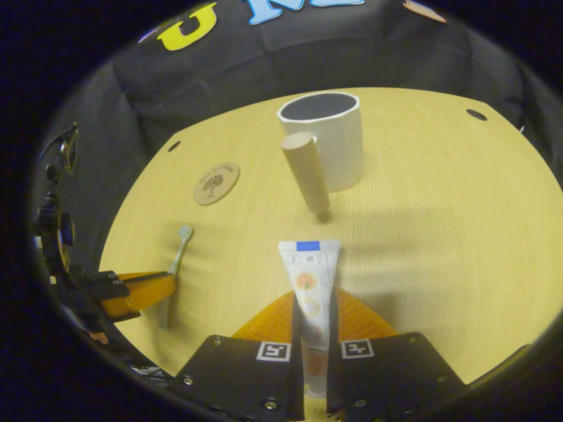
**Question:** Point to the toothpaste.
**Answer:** (310, 275)

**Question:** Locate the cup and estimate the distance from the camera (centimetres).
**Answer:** (326, 140), 14.1 centimeters

